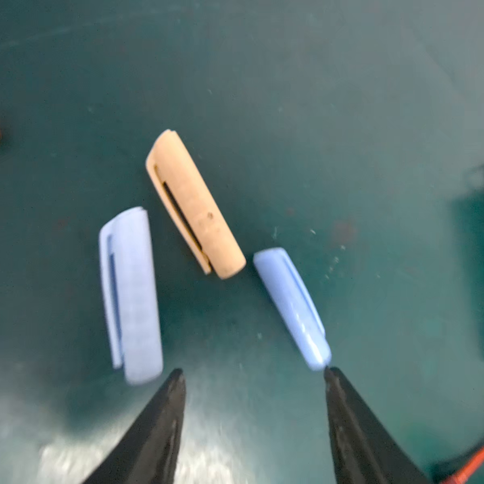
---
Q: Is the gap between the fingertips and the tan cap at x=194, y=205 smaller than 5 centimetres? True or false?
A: false
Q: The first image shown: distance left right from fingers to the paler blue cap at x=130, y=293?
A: left: 4.4 centimetres
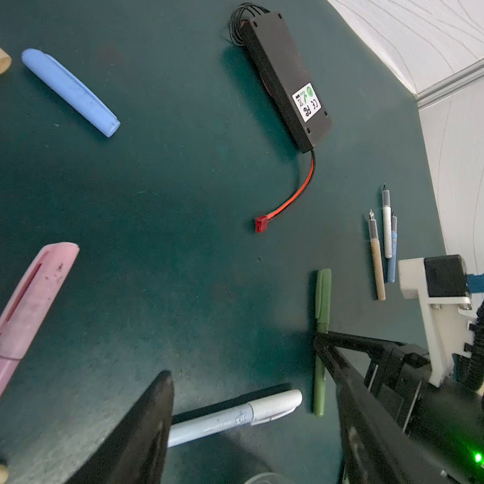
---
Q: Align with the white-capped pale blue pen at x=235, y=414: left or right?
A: left
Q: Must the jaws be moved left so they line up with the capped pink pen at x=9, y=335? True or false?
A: true
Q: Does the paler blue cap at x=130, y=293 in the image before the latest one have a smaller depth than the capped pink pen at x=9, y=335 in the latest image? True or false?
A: true
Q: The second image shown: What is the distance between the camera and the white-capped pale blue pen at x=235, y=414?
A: 20.1 centimetres
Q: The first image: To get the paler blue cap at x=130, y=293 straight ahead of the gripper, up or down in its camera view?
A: up
